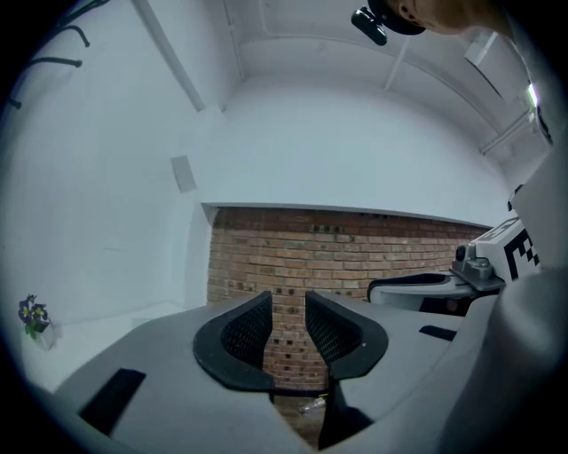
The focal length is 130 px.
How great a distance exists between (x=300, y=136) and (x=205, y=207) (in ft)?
2.71

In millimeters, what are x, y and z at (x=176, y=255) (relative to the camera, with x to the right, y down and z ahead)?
(-684, 180, 671)

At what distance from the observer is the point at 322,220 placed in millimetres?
876

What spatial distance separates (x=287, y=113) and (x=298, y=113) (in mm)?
94

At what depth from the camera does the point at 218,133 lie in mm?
879

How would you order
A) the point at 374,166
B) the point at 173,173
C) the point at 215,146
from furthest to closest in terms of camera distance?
the point at 215,146 → the point at 374,166 → the point at 173,173

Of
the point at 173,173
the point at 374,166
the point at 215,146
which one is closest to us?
the point at 173,173

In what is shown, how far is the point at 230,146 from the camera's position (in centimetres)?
85.1

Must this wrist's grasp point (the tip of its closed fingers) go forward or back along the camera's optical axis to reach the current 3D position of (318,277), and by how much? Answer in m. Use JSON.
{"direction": "forward", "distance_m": 0.691}

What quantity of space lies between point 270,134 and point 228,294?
1.17m

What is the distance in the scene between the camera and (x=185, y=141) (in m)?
0.66

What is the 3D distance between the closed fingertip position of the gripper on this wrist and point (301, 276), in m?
0.75

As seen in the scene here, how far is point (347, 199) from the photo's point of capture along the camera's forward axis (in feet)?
2.42

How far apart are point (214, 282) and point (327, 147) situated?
1.21 meters

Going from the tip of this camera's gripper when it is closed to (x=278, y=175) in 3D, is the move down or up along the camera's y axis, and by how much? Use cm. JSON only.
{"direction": "up", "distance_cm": 37.0}

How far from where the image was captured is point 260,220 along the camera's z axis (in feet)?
2.95

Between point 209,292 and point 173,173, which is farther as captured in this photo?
point 209,292

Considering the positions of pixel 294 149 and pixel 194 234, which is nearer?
pixel 194 234

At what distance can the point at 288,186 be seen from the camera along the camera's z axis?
77.2 cm

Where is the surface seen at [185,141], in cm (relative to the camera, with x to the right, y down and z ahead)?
(-67.1, -55.6, 65.8)

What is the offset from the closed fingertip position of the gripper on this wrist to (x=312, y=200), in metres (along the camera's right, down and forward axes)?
(0.133, -0.200, 0.638)

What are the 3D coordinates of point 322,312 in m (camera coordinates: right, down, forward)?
(0.024, 0.059, 0.082)

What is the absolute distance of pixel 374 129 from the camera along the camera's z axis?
0.83 m

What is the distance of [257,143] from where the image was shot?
2.772 feet

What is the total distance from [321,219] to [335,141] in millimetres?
565

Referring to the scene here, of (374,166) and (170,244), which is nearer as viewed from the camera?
(170,244)

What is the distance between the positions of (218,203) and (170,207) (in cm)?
31.3
